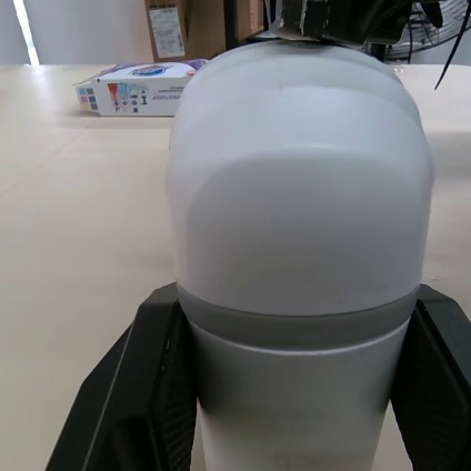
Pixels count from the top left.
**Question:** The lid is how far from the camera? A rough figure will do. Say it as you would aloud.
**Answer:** six centimetres

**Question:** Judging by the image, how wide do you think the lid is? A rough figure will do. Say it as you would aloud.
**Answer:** four centimetres

